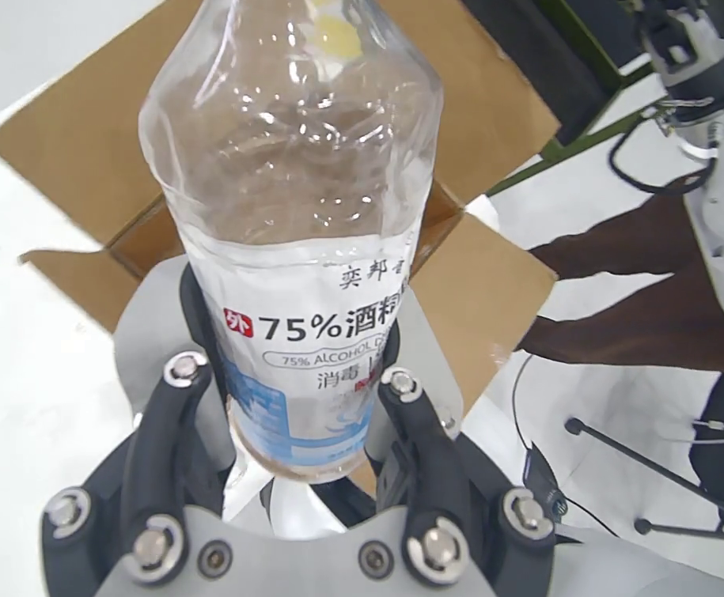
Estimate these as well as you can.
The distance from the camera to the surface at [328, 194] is 71 millimeters.
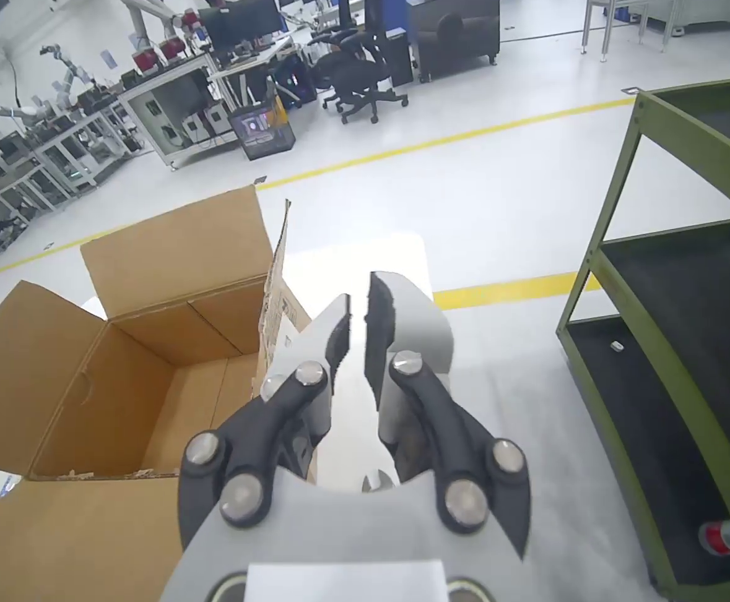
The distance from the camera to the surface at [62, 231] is 3173 millimeters.
